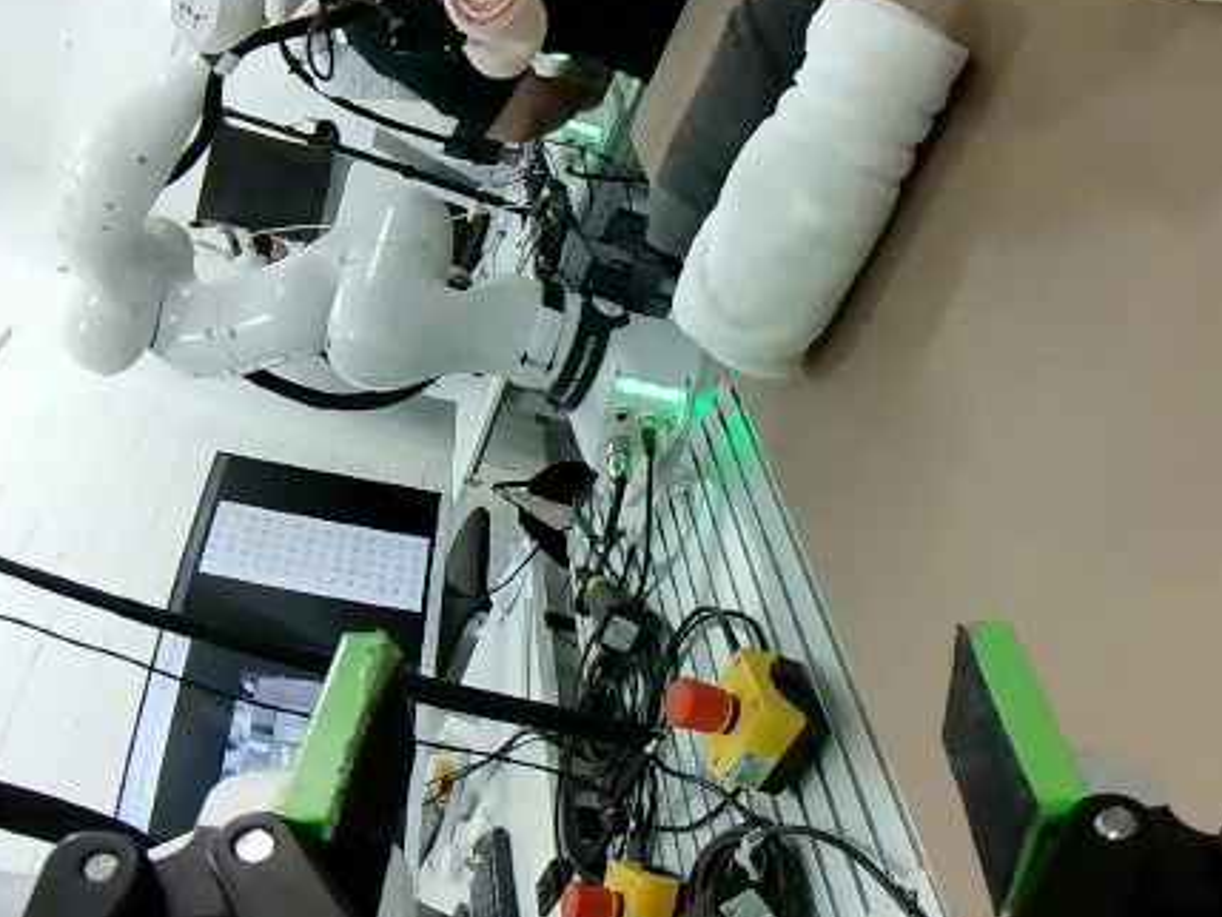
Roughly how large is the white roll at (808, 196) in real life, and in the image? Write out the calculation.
Actual size ~ 20.6 cm
Edge pixels: (720, 358), (908, 13)
Size in pixels = sqrt((908 - 720)**2 + (358 - 13)**2) = 393 px
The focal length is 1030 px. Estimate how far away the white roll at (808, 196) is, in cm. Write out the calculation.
Depth = focal length * actual size / size in pixels = 1030 * 20.6 / 393 = 54.0 cm
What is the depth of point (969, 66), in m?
0.509
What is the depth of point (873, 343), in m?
0.525
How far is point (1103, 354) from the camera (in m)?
0.359
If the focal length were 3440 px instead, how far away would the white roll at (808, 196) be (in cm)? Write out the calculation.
Depth = focal length * actual size / size in pixels = 3440 * 20.6 / 393 = 180.3 cm
